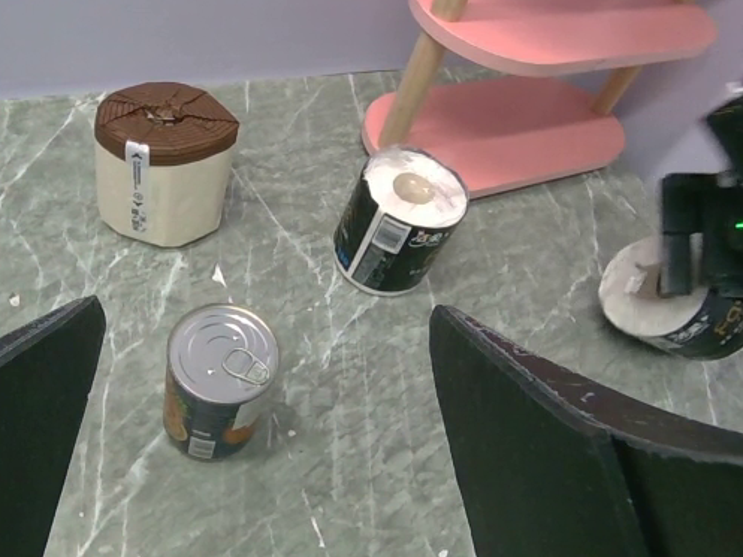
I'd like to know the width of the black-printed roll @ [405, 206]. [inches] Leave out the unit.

4

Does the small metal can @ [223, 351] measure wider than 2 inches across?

Yes

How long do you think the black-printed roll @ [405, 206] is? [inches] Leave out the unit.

5

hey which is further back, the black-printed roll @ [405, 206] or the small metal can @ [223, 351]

black-printed roll

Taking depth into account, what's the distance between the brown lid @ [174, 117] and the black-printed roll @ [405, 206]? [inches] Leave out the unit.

8

